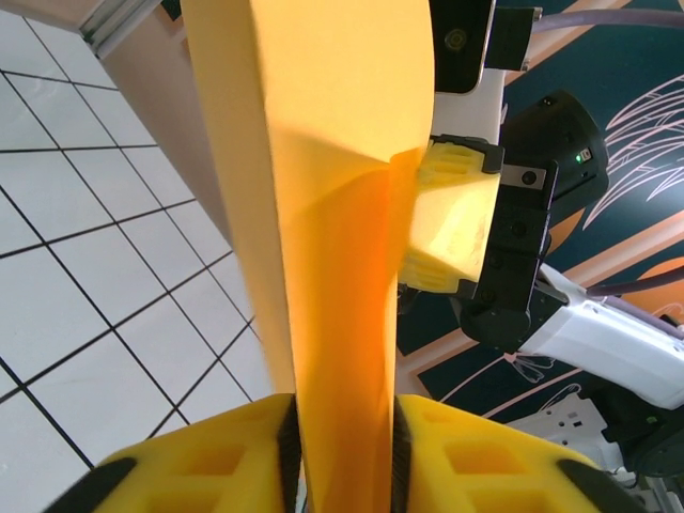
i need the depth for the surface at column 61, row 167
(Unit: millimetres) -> 461 millimetres
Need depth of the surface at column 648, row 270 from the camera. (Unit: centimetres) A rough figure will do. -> 62 centimetres
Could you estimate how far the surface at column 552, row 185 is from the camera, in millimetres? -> 183 millimetres
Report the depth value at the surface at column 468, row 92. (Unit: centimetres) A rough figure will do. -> 18 centimetres
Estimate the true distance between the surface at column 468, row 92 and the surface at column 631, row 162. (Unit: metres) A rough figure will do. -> 0.54 metres
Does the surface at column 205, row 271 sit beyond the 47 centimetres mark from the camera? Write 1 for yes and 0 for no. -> 1
